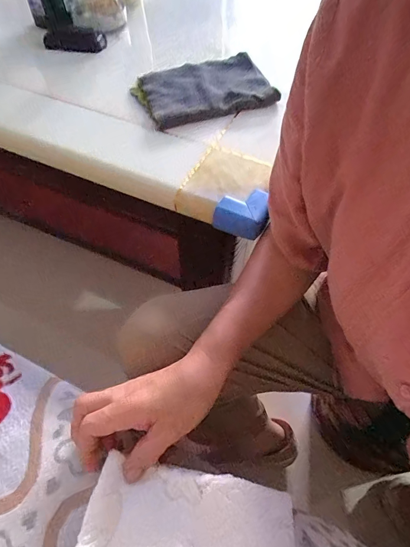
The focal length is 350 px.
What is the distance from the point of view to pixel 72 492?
327 mm

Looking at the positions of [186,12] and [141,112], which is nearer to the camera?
[141,112]

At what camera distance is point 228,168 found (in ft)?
1.58

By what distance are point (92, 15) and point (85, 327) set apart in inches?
41.53

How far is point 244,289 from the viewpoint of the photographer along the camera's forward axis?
0.39 m

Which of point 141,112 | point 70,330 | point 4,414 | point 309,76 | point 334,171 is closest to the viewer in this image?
point 309,76

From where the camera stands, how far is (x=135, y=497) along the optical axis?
0.31 meters

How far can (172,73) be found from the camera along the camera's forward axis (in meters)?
0.57

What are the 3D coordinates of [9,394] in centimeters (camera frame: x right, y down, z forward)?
(-21.6, 13.4, 38.9)

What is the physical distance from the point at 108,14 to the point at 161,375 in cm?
76.3

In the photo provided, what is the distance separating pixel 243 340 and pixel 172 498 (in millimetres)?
156

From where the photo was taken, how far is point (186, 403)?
0.32 metres

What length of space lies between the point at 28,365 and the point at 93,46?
59.4 centimetres

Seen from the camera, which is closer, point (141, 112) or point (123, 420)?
point (123, 420)

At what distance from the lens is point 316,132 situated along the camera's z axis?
9.40 inches

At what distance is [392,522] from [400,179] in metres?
0.73

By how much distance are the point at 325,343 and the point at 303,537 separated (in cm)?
21.3

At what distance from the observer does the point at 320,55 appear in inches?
8.55

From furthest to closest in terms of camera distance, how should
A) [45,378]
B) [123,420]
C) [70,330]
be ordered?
[70,330]
[45,378]
[123,420]

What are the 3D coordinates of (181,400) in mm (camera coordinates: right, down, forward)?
(-21, 116, 322)

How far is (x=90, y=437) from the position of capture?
31.8 cm

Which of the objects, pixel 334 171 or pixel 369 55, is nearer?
pixel 369 55

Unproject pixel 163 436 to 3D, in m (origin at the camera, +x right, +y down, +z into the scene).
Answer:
(-0.038, 0.147, 0.317)
